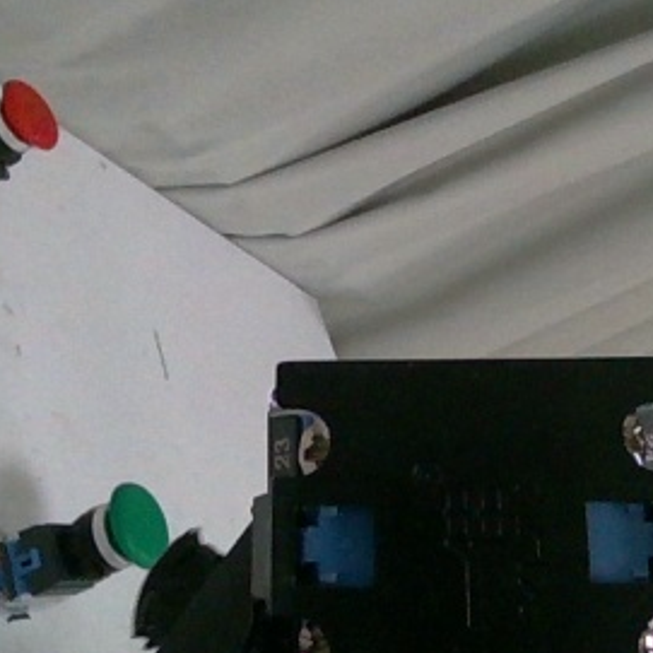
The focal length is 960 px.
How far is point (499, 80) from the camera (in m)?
0.721
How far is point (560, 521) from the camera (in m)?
0.077
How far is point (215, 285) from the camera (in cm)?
79.3
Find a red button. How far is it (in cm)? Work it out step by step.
Position in the image: (25, 109)
Opposite edges: (4, 91), (55, 143)
Apparent size = √((55 − 4)² + (143 − 91)²) = 73 px
Actual size ≈ 3.4 cm
Distance from the camera = focal length × actual size ÷ apparent size = 960 × 3.4 ÷ 73 = 44.7 cm
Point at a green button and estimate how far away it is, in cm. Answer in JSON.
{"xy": [136, 521], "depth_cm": 40.2}
